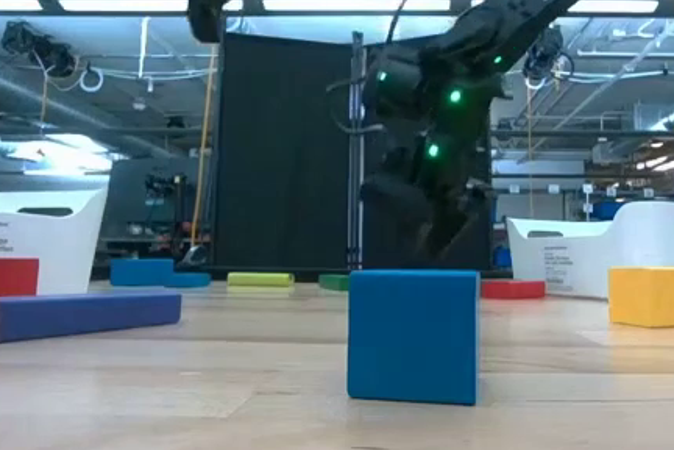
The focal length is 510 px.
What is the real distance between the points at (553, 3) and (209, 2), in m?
0.33
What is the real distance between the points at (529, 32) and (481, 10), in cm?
5.4
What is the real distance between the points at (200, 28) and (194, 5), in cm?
2.1
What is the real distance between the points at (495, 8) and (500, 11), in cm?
0.6
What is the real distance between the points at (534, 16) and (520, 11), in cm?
1.4
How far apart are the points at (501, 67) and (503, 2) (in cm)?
6.6
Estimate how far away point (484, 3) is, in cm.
50.2
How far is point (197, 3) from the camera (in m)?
0.48
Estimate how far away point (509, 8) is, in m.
0.49
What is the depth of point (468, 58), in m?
0.51
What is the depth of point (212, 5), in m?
0.48
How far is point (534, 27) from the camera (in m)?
0.51
